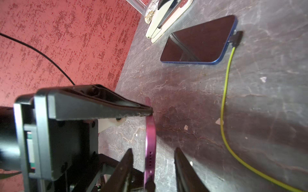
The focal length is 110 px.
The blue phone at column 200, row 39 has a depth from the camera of 18.8 centimeters.
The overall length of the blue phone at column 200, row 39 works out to 16.0 centimeters.
